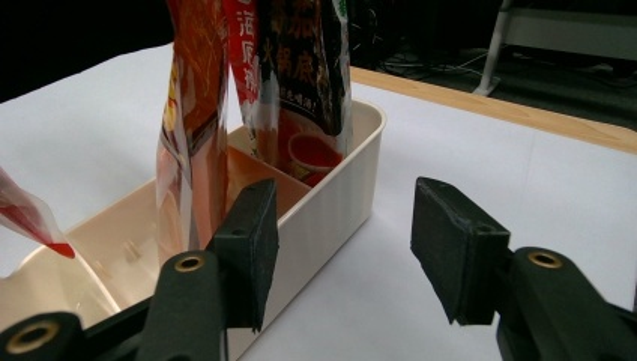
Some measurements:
How do the surface at 606,21 and the surface at 325,303 compare, which is closer to the camera? Use a full sentence.
Of the two, the surface at 606,21 and the surface at 325,303, the one nearest the camera is the surface at 325,303.
Of the surface at 404,203 and the surface at 290,269, which lies nearer to the camera? Use a full sentence.
Comparing the surface at 404,203 with the surface at 290,269, the nearer to the camera is the surface at 290,269.
How far away does the surface at 268,74 sit from the point where this was shot, in cm? Use a full sentence.
The distance between the lens and the surface at 268,74 is 22.1cm.
which one is more distant the surface at 507,203 or the surface at 397,294
Use a full sentence.
Between the surface at 507,203 and the surface at 397,294, the greater distance from the camera belongs to the surface at 507,203.
Tell me how far it is between the surface at 325,303 and the surface at 606,21. (Unit: cm) Use a full sentence.
Between the surface at 325,303 and the surface at 606,21, the distance is 163.3cm.
